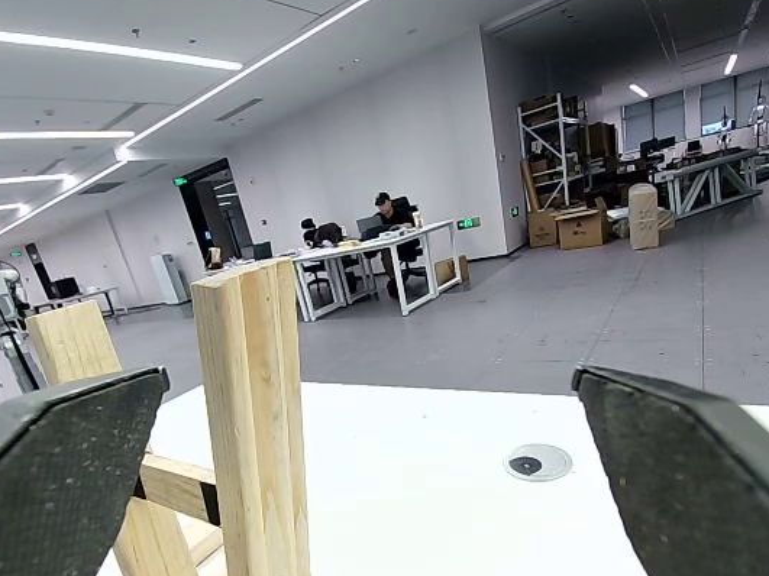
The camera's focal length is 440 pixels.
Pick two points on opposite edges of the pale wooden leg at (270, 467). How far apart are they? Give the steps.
Physical span ~ 3.6 cm
Endpoints: (216, 472), (303, 465)
Span in the image = sqrt((303 - 216)**2 + (472 - 465)**2) = 87 px
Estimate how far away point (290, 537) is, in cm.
19.4
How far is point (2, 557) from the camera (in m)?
0.062
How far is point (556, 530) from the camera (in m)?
0.321
